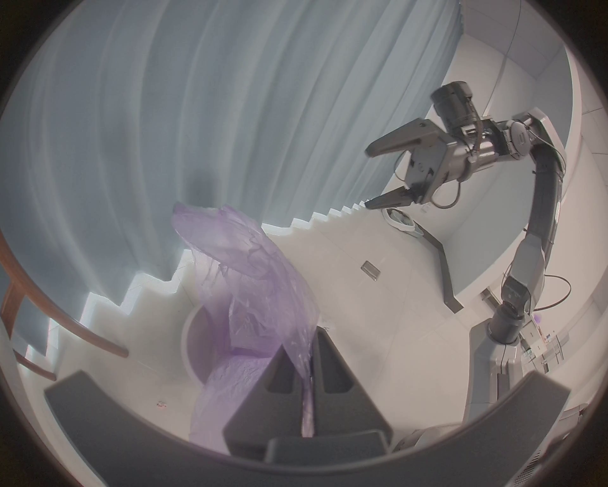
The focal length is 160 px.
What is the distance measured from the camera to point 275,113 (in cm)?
41.4

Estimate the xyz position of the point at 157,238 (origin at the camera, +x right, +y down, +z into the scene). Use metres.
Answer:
(-0.388, -0.018, 0.343)

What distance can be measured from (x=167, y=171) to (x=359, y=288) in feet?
2.931

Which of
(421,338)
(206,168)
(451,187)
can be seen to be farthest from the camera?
(451,187)

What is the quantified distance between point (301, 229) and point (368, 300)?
0.559m

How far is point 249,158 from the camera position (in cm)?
50.9

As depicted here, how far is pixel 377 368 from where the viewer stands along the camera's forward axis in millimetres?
504

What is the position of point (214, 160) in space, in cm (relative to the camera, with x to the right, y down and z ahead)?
(-22.5, -21.3, 35.2)

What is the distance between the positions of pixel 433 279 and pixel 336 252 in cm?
95.5

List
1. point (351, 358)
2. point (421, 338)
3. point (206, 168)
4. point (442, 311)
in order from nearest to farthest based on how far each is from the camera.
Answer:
point (206, 168), point (351, 358), point (421, 338), point (442, 311)

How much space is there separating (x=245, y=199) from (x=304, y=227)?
1.581ft

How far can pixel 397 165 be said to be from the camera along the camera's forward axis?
1.739 meters

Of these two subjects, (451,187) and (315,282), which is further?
(451,187)

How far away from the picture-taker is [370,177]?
130.8 cm

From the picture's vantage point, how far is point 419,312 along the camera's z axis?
2.664 feet

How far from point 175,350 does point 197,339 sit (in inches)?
9.23

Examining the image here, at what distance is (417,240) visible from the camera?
165.4 centimetres

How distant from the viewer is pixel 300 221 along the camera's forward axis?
1068 mm

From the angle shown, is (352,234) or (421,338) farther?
(352,234)

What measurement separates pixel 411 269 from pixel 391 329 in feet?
2.225

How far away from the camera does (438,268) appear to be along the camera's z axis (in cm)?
135.2

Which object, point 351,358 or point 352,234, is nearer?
point 351,358

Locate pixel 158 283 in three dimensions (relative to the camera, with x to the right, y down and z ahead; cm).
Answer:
(-52.6, 13.7, 46.1)
